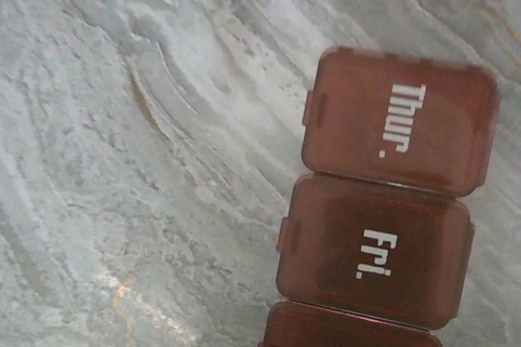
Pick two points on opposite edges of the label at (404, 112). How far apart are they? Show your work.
True size ≈ 1.4 cm
Edge pixels: (396, 150), (410, 85)
Size in the image = sqrt((410 - 396)^2 + (150 - 85)^2) = 66 px
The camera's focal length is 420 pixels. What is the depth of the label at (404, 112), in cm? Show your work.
Distance = focal length * true size / size in the image = 420 * 1.4 / 66 = 8.9 cm
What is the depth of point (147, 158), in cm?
12.1
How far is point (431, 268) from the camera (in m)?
0.091
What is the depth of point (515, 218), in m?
0.108
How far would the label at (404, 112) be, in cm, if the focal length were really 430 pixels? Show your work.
Distance = focal length * true size / size in the image = 430 * 1.4 / 66 = 9.1 cm
